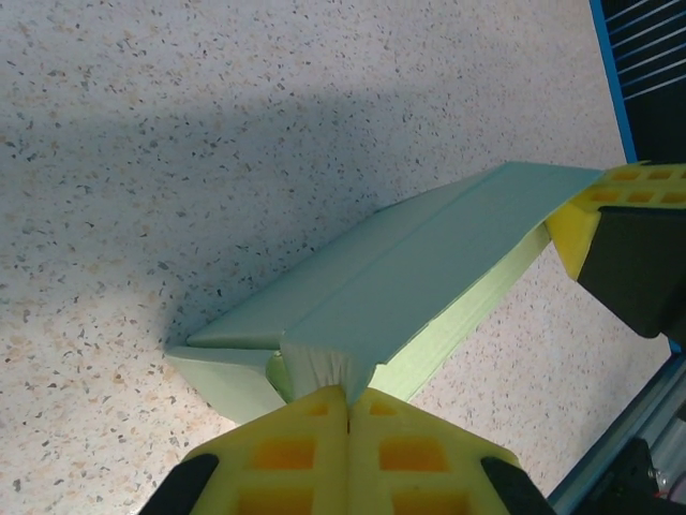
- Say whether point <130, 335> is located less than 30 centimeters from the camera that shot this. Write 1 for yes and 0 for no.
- 1
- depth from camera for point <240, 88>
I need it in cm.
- roughly 22.7 centimeters
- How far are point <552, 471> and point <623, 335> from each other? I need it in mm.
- roughly 199 millimeters
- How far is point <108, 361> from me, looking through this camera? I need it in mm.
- roughly 176 millimeters
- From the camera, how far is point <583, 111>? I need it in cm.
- roughly 47.7 centimeters
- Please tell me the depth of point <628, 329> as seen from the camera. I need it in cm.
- roughly 47.4 centimeters
